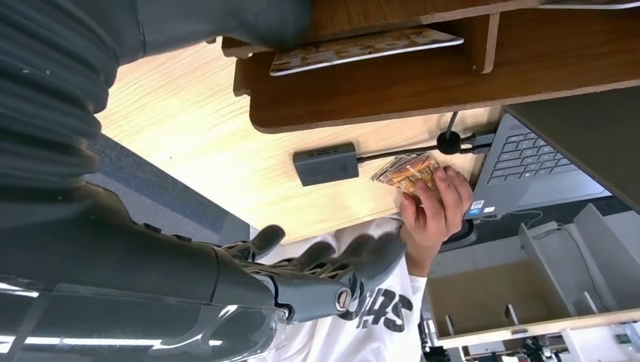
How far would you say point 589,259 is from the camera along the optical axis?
100.91 inches

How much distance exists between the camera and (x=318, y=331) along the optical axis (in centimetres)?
51.0

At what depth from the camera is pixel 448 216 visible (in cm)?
43.4

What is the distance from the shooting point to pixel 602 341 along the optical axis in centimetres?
229.8

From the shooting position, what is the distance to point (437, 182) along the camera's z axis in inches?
16.72

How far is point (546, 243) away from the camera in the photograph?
2.739m

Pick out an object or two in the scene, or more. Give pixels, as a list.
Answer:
- wooden box (423, 84)
- patterned card (363, 47)

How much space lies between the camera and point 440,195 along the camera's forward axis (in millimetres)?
437

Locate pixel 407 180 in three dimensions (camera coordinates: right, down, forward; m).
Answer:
(0.118, -0.006, 0.435)

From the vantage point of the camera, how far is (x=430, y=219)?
1.430ft

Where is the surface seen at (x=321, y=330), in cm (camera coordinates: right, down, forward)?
(0.4, 23.0, 51.2)
